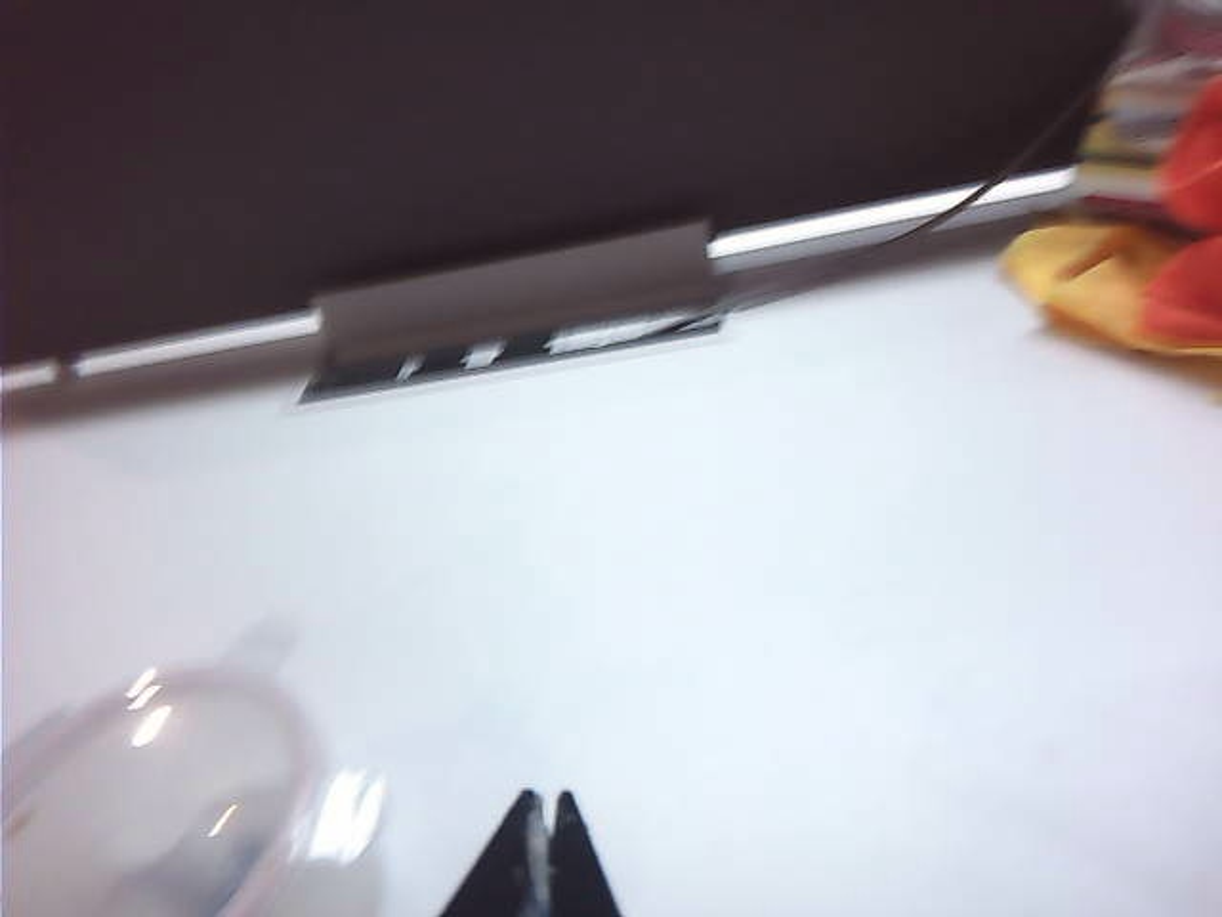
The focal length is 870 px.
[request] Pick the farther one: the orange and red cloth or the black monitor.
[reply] black monitor
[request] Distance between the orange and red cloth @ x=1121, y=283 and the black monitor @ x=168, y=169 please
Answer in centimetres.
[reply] 75.1
